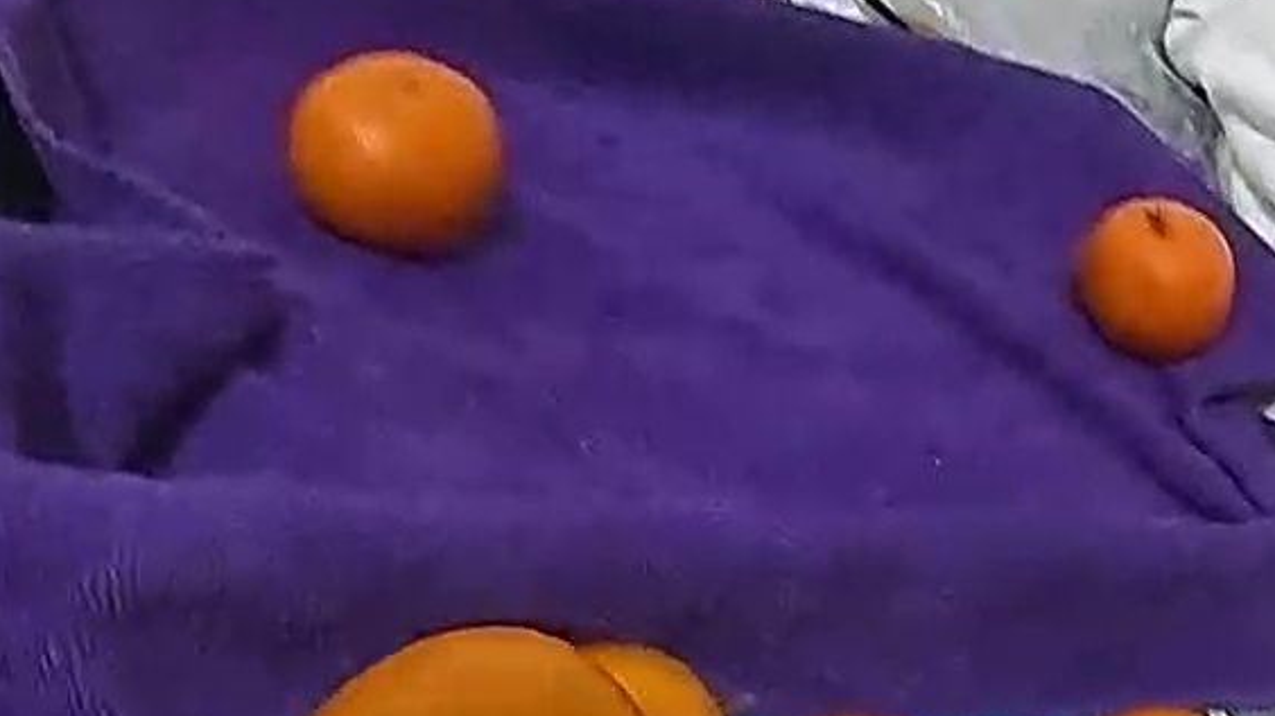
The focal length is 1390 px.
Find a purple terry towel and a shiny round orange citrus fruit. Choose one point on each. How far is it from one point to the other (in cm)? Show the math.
Purple terry towel: at (760, 391), depth ≈ 26.8 cm
Shiny round orange citrus fruit: at (396, 147), depth ≈ 25.6 cm
Offset across the image ≈ 8.4 cm
Depth offset = 26.8 - 25.6 = 1.2 cm
Distance = √(offset across the image² + depth offset²) = √(8.4² + 1.2²) = 8.5 cm
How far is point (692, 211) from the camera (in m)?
0.320
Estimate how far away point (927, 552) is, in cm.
19.0
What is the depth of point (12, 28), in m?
0.236
